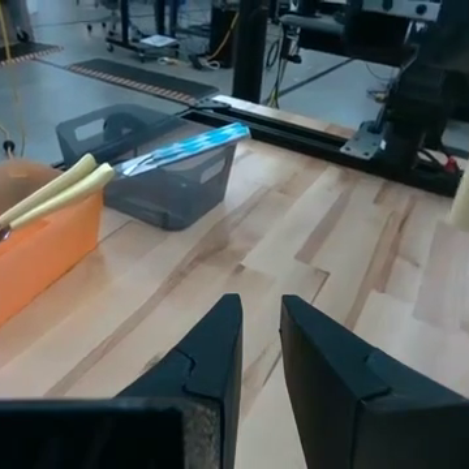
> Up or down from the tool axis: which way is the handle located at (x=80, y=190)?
Down.
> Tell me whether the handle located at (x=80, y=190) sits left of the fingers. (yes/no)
Yes.
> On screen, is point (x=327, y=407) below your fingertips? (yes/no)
Yes.
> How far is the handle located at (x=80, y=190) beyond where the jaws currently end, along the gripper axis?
30.1 centimeters.
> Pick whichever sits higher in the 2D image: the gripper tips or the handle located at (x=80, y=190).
The handle located at (x=80, y=190).
